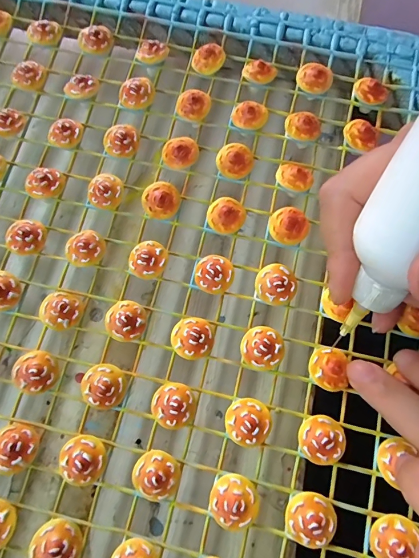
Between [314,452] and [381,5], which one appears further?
[381,5]

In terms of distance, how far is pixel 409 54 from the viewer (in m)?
0.218

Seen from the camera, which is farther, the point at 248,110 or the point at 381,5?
the point at 381,5

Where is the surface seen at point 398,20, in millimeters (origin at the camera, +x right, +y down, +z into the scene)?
(817, -1119, 1564)

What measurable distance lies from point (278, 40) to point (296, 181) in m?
0.099

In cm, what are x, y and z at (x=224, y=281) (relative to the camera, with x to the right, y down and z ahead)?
(0.7, 0.1, 17.7)

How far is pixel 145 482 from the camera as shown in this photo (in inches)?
5.92

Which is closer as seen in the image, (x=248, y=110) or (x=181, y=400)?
(x=181, y=400)

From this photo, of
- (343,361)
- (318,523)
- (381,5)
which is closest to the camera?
(318,523)

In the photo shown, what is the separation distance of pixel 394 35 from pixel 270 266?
170 millimetres

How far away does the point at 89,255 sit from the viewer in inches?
7.12

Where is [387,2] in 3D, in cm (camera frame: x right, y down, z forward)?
(76.0, -117.8, 153.8)

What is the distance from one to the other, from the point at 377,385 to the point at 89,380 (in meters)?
0.125

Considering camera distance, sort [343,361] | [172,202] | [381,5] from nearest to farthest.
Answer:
[343,361]
[172,202]
[381,5]

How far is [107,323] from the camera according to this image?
0.171 meters

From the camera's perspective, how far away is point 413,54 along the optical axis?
218 millimetres

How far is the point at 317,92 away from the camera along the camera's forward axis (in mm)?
207

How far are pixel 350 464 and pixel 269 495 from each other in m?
0.046

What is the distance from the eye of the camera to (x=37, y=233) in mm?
186

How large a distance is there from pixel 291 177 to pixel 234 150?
3.4 cm

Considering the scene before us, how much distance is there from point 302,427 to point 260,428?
0.064 ft

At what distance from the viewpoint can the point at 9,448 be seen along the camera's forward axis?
15.5 cm

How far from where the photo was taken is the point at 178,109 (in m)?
0.206
